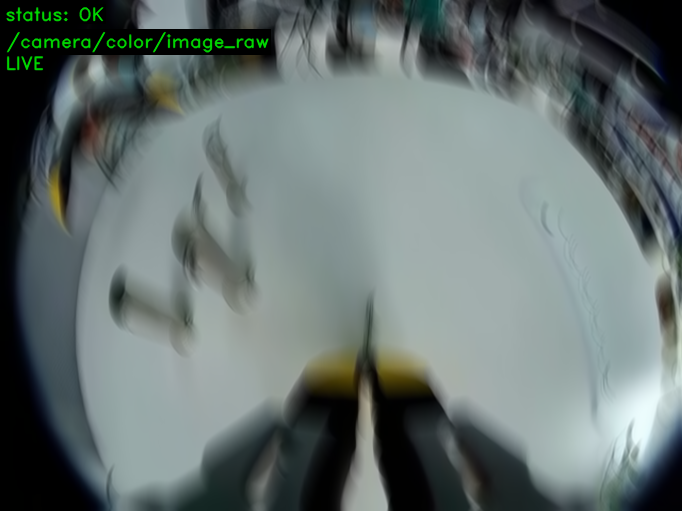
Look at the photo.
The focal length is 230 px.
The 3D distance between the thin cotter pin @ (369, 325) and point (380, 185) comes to 115 mm.
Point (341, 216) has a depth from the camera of 167 mm.
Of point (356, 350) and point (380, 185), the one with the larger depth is point (380, 185).
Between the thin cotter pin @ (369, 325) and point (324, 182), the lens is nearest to the thin cotter pin @ (369, 325).
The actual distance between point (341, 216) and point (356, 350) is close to 96 mm.
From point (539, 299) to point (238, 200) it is 274 mm.
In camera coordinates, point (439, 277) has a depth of 150 mm.
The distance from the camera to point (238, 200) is 168 mm.
